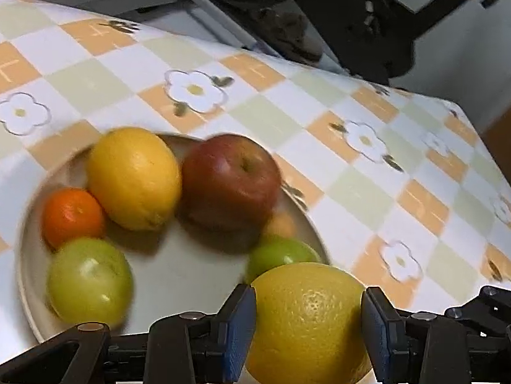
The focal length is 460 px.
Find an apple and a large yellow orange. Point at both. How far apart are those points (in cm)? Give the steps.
Apple: pixel (231, 182), depth ≈ 27.0 cm
Large yellow orange: pixel (307, 329), depth ≈ 15.3 cm
Gap in the image plane ≈ 6.8 cm
Depth gap = 27.0 - 15.3 = 11.7 cm
Total distance = sqrt(gap in the image plane^2 + depth gap^2) = sqrt(6.8^2 + 11.7^2) = 13.5 cm
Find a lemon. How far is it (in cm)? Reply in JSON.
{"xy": [135, 179], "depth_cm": 24.2}
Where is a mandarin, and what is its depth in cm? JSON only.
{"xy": [73, 218], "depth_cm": 22.5}
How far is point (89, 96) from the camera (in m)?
0.33
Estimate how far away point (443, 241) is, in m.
0.43
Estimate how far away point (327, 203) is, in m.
0.38
